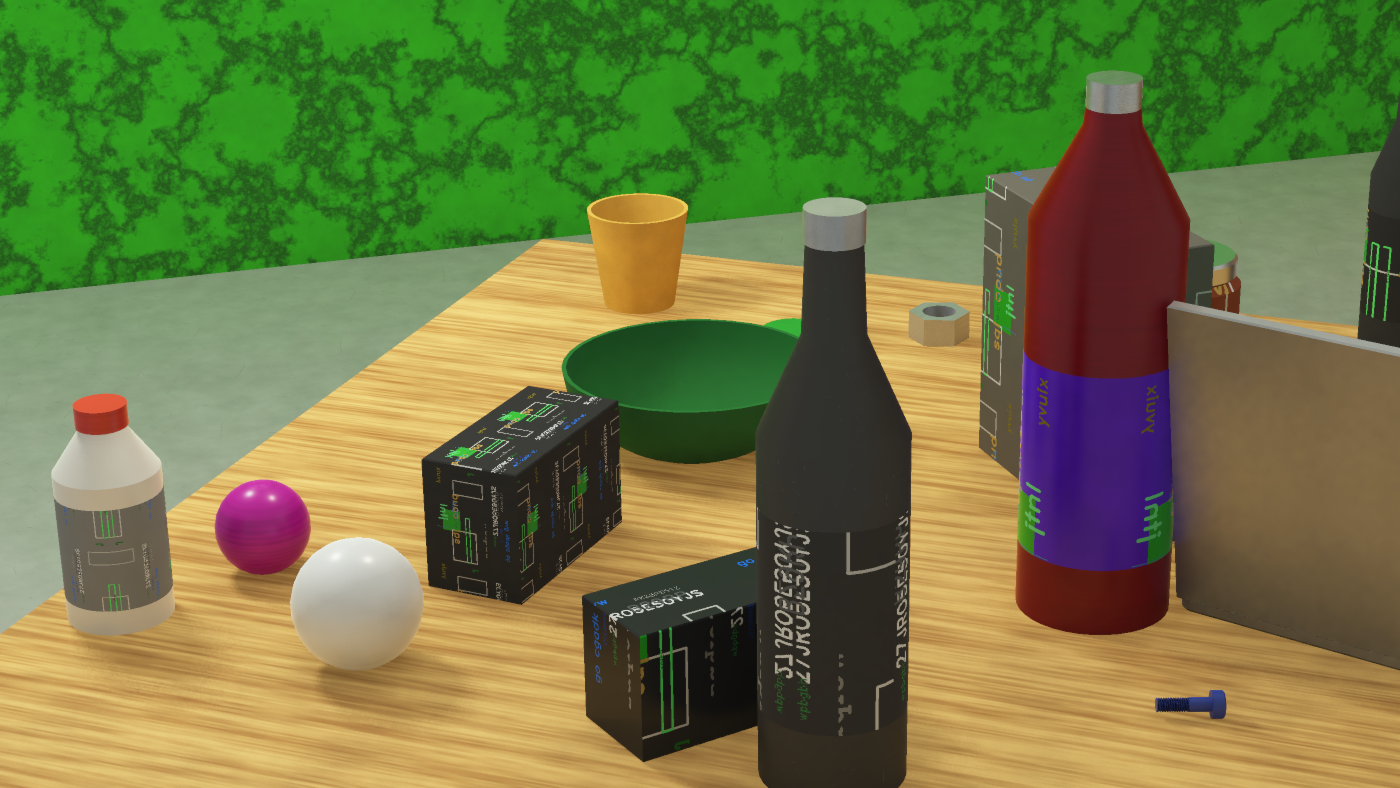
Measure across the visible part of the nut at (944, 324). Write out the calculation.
Physical size ≈ 4.3 cm
Edge pixels: (909, 323), (968, 325)
Size in the image = √((968 - 909)² + (325 - 323)²) = 59 px
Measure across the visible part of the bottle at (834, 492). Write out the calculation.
Physical size ≈ 7.4 cm
Edge pixels: (756, 492), (910, 492)
Size in the image = 910 - 756 = 154 px
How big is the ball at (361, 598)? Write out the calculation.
Physical size ≈ 7.1 cm
Edge pixels: (310, 651), (403, 557)
Size in the image = √((403 - 310)² + (651 - 557)²) = 132 px
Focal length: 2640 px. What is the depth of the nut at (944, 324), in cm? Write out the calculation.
Depth = focal length · physical size / size in the image = 2640 · 4.3 / 59 = 192.4 cm
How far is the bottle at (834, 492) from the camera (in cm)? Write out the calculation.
Depth = focal length · physical size / size in the image = 2640 · 7.4 / 154 = 126.9 cm
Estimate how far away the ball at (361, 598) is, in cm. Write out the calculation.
Depth = focal length · physical size / size in the image = 2640 · 7.1 / 132 = 142.0 cm
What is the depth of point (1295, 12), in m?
5.026
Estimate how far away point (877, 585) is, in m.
1.279
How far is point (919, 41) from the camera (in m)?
4.825
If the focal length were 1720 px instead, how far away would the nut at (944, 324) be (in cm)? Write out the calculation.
Depth = focal length · physical size / size in the image = 1720 · 4.3 / 59 = 125.4 cm
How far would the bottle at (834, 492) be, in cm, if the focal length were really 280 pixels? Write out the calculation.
Depth = focal length · physical size / size in the image = 280 · 7.4 / 154 = 13.5 cm
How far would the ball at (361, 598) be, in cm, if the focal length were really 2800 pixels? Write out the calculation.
Depth = focal length · physical size / size in the image = 2800 · 7.1 / 132 = 150.6 cm
